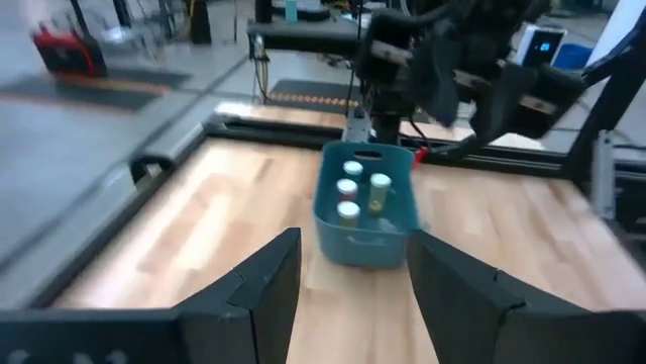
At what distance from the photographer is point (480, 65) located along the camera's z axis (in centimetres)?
28.8

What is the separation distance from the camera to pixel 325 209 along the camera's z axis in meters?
0.497

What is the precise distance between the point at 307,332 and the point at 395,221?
0.733 ft

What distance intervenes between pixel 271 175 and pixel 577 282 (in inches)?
19.36

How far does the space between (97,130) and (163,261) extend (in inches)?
98.34

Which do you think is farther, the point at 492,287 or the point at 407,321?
the point at 407,321

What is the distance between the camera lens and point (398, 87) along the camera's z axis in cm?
32.1

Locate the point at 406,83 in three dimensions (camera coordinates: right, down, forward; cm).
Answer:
(7.3, -9.3, 29.7)

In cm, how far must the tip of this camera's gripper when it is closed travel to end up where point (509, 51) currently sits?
28.1

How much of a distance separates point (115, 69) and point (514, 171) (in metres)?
3.945

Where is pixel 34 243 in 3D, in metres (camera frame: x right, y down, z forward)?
(-1.372, 0.272, 1.525)

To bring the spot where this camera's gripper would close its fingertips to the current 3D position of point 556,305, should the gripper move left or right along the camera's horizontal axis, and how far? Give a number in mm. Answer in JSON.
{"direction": "right", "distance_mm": 32}

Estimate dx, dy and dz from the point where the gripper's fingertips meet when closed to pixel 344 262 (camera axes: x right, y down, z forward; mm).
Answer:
(14, 81, 318)

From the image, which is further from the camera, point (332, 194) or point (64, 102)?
point (64, 102)

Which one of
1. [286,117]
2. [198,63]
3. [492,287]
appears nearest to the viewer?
[492,287]

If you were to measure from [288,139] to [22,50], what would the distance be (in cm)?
458.9

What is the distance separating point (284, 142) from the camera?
0.686 metres

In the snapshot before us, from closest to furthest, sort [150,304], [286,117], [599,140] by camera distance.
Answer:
[150,304] → [599,140] → [286,117]

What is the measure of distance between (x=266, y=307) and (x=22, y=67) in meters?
4.558

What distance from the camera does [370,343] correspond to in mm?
354

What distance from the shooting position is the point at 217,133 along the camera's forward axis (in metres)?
0.695

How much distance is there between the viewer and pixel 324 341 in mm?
353

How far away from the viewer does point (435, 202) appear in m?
0.564

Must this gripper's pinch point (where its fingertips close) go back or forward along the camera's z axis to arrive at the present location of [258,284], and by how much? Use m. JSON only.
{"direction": "back", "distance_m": 0.042}

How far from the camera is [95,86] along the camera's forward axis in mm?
3031

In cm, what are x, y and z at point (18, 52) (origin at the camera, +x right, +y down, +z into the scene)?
(-334.7, -145.1, 353.4)

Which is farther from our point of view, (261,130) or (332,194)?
(261,130)
